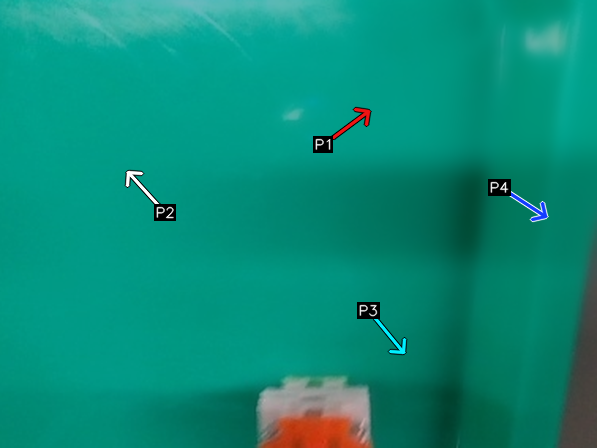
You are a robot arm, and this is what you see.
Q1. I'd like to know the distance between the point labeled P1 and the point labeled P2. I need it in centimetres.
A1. 7.8

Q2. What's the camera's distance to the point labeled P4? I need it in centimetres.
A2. 16.9

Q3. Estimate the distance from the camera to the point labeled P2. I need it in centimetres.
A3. 19.8

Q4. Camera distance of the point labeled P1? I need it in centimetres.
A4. 19.0

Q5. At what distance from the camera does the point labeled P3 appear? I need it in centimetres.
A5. 20.6

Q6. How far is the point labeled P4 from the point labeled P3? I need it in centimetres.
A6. 6.7

